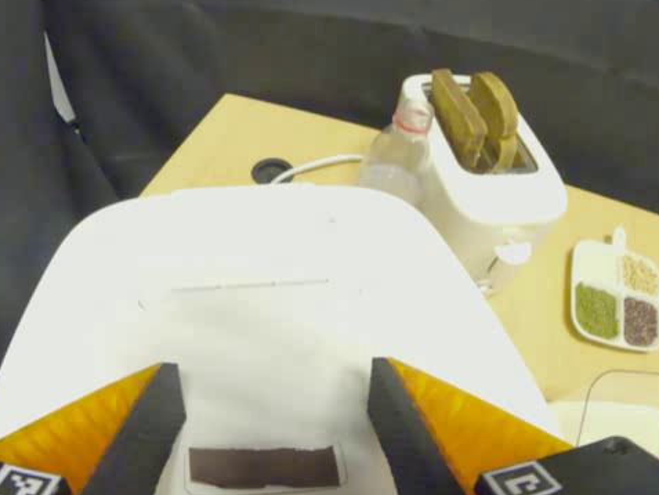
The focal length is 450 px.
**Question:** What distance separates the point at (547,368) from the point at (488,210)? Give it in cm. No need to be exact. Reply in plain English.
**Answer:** Just about 24 centimetres.

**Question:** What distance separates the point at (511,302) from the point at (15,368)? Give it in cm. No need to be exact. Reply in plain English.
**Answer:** Just about 50 centimetres.

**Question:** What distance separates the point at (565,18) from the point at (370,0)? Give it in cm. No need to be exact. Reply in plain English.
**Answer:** Just about 28 centimetres.

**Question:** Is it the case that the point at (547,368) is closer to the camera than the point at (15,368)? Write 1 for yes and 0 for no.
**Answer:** 0

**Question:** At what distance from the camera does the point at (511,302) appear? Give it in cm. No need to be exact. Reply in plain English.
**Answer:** It's roughly 50 centimetres from the lens.

